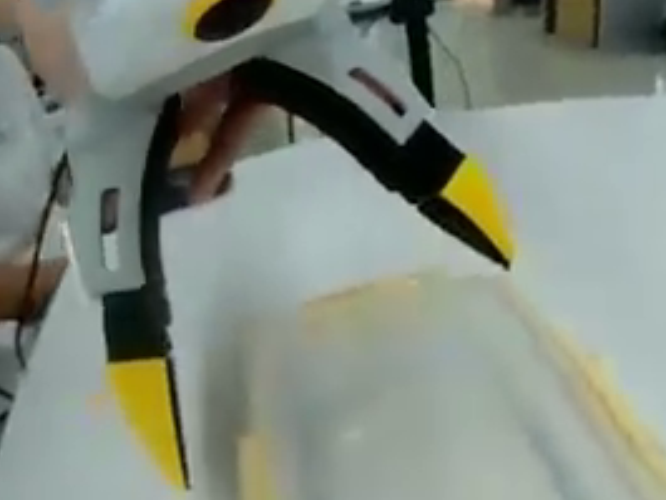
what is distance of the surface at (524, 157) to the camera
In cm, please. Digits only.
49.3
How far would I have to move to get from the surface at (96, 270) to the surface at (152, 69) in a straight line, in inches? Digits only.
2.6
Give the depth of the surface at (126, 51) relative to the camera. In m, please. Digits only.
0.132
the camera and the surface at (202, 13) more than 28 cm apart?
No.
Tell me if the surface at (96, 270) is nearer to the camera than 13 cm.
No.
